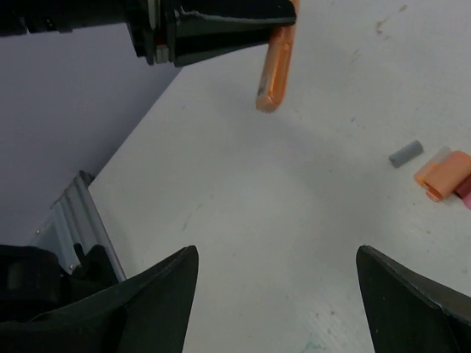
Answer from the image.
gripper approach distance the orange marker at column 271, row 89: 107 mm
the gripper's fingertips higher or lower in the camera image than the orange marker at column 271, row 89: lower
